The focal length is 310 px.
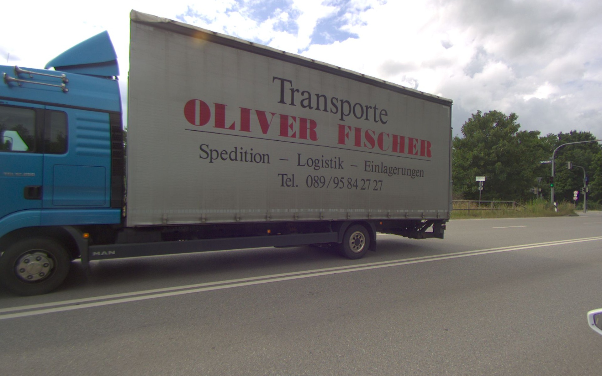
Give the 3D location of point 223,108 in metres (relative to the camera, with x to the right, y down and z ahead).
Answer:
(-1.35, -1.32, 5.21)

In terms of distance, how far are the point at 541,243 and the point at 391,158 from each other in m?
6.01

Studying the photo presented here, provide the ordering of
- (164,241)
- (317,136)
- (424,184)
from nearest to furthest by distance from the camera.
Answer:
(164,241)
(317,136)
(424,184)

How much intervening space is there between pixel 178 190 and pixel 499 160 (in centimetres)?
3463

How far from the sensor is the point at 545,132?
69.5 meters

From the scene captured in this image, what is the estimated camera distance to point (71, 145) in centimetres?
428

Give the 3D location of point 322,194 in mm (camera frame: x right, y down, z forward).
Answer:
(379, 73, 6254)

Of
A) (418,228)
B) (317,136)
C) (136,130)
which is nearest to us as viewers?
(136,130)

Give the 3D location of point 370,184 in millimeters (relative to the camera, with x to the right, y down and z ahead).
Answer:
(1510, -121, 6979)

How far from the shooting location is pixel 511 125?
32624mm

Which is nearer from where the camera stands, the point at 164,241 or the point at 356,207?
the point at 164,241

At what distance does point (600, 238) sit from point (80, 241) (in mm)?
14893

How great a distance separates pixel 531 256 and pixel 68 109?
951 centimetres

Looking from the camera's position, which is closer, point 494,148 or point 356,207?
point 356,207

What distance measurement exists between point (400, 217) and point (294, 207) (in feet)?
9.77

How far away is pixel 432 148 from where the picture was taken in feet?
26.4

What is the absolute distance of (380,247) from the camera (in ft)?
24.1

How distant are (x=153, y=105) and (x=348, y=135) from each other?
3733 millimetres

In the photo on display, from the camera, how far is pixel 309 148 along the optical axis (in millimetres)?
6050

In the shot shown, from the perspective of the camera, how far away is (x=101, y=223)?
4574 millimetres

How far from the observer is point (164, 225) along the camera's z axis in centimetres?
488

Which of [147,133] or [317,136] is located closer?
[147,133]

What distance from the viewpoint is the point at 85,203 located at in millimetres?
4398
